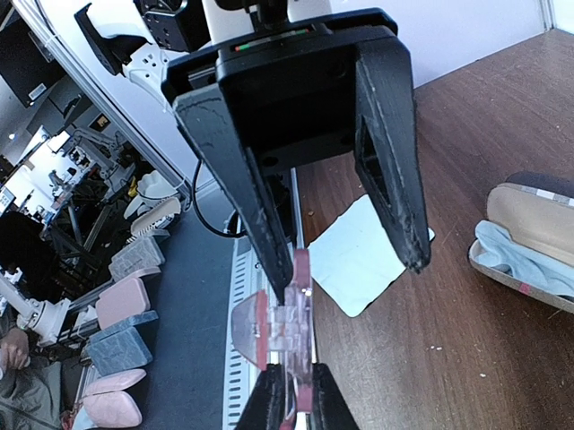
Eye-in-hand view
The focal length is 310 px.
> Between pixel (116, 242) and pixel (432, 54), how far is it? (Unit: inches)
139.4
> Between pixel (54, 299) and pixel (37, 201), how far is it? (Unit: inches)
53.9
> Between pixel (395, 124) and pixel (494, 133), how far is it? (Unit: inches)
15.1
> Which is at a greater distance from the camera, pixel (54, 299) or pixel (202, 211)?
pixel (54, 299)
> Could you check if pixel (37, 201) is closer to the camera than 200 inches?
yep
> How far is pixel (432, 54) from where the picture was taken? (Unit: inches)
20.9
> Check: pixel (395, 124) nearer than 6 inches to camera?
yep
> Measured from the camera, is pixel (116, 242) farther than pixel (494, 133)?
yep
